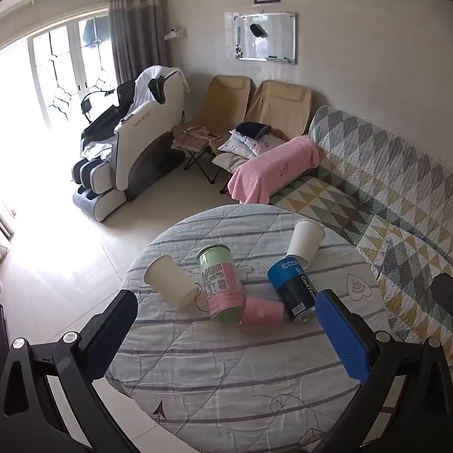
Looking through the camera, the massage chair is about 138.0 centimetres away.
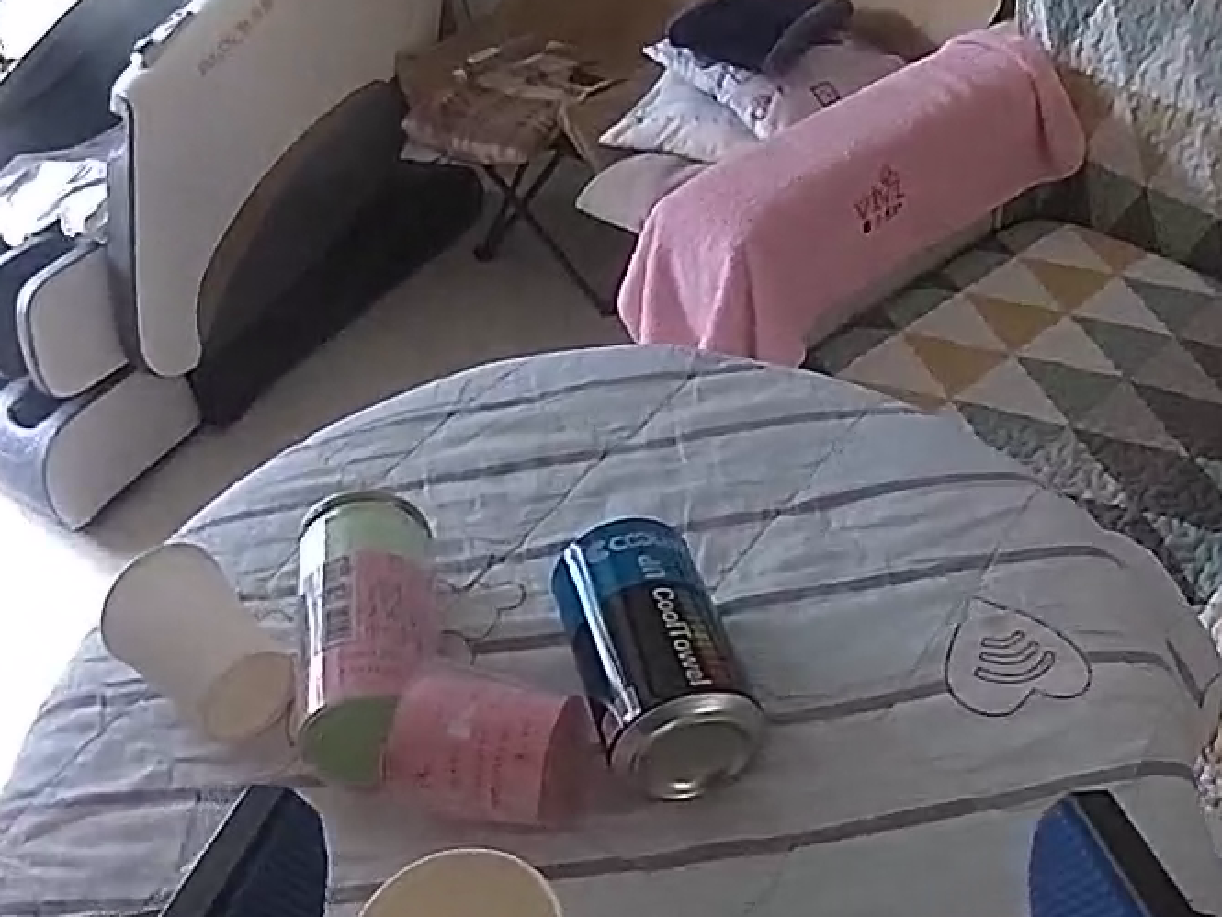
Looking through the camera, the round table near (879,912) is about 39.9 centimetres away.
